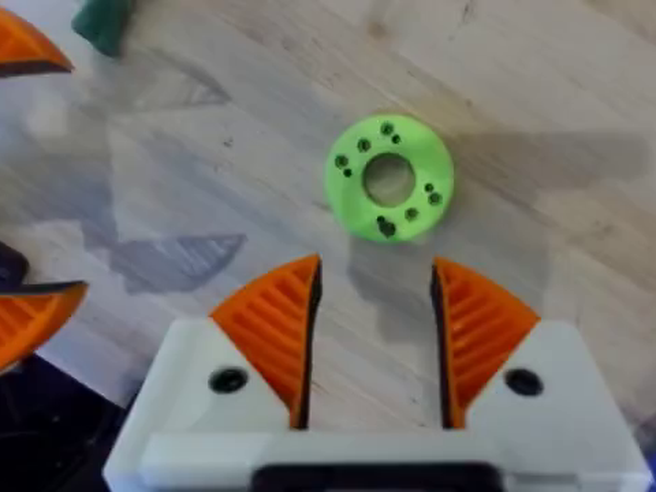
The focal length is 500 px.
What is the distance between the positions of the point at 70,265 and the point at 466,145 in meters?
0.325

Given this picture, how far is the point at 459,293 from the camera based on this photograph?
0.149 m

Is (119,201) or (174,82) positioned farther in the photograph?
(119,201)

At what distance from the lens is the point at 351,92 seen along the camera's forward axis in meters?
0.352

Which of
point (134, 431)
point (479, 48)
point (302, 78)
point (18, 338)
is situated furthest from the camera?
point (302, 78)

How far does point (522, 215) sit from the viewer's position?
1.142ft

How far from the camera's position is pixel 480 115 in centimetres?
34.0

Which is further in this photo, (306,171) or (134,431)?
(306,171)

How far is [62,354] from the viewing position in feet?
1.432

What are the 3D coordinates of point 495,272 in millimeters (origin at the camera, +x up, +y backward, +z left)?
(-20, -360, -123)

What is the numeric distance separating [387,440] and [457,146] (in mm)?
285

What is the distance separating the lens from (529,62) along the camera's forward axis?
328 mm

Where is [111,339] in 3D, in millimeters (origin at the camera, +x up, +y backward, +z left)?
(-77, -425, 177)

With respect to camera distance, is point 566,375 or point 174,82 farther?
point 174,82

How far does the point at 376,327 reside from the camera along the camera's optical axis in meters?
0.384

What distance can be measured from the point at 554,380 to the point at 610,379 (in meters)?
0.303

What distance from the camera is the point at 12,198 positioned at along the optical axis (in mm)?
415

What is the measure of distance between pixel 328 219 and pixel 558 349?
263 mm

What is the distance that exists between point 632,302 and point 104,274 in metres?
0.404

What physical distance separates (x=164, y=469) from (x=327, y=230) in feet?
0.941

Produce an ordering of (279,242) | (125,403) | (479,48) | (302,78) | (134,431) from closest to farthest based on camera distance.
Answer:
(134,431)
(479,48)
(302,78)
(279,242)
(125,403)

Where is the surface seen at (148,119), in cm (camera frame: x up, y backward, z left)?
(9.5, -38.2, 13.4)

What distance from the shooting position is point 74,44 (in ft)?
1.249
